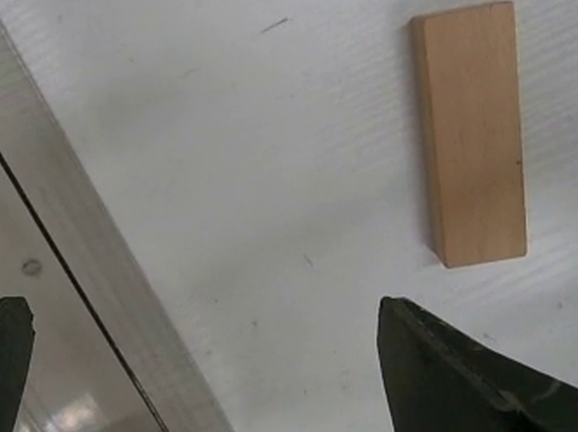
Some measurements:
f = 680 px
the depth at the surface at (47,216)?
Answer: It's roughly 25.3 cm from the lens.
Estimate how far from the lens the surface at (250,7) is.
Answer: Roughly 23.5 cm from the viewpoint.
The surface at (386,172) — depth?
Answer: Its depth is about 25.6 cm.
From the surface at (176,87), how far is the surface at (2,264)?
Answer: Estimated: 9.8 cm.
Estimate the camera's range to the surface at (469,264).
Answer: Roughly 25.4 cm.
